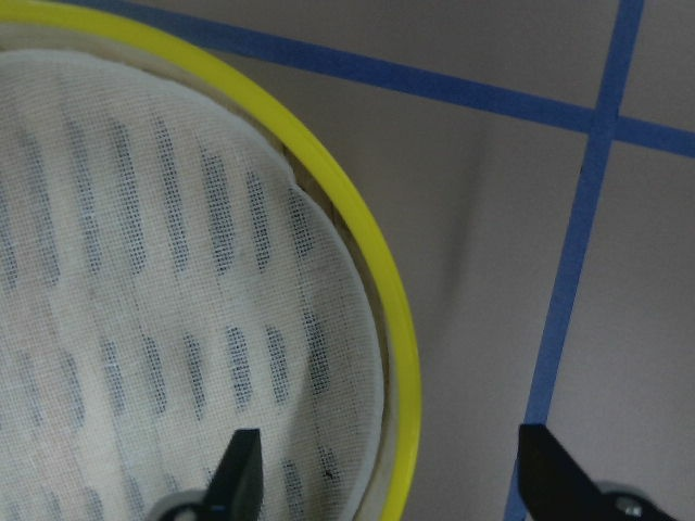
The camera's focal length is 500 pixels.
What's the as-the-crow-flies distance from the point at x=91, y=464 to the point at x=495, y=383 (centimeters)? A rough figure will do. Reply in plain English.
~16cm
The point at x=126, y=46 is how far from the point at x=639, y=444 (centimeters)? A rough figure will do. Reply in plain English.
Close to 25cm.
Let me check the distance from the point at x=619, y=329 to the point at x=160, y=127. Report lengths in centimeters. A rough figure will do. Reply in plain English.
Just about 19cm.
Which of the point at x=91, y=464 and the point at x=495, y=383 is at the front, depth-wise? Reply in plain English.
The point at x=91, y=464 is closer.
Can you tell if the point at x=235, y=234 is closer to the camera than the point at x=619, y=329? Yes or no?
yes
